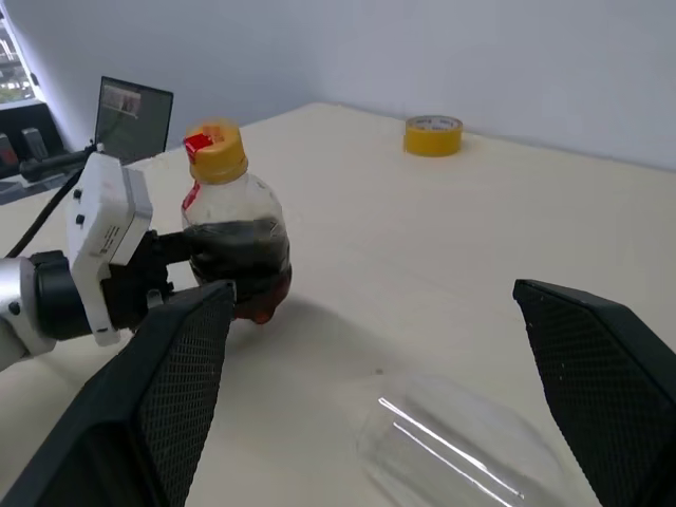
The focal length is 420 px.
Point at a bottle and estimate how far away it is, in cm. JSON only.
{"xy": [233, 221], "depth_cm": 24.6}
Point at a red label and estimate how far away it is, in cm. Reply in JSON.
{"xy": [193, 192], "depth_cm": 24.5}
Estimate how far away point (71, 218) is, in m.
0.211
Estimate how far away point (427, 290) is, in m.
0.361
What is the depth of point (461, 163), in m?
0.589
